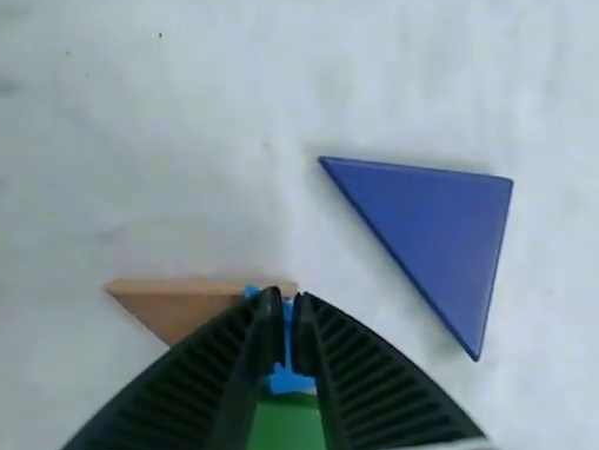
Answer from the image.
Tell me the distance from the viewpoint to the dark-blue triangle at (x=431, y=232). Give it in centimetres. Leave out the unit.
12.7

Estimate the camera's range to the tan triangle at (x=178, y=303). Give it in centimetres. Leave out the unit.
13.8

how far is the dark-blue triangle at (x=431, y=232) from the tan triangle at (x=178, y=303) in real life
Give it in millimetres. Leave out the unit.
67

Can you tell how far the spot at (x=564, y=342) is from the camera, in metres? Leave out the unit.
0.141

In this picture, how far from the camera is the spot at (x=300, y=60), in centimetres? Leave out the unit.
12.7

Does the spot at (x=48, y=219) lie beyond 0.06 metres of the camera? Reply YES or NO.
YES.

